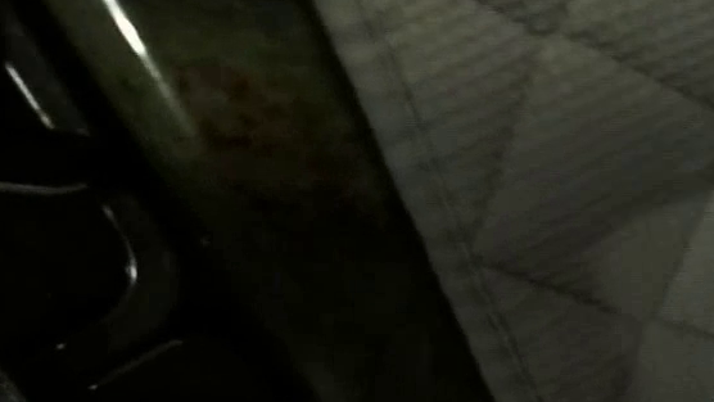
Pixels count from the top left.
Q: Estimate the distance between the camera and the surface at (348, 294).
A: The camera is 21.5 cm from the surface at (348, 294).
Q: Looking at this photo, what's the depth of the surface at (651, 215)?
A: Close to 21.1 cm.
Q: What's the distance from my viewpoint to the surface at (447, 299)?
A: Estimated at 21.8 cm.
Q: Less than 40 cm from the camera: is that where the surface at (590, 68) is? Answer yes or no.
A: yes
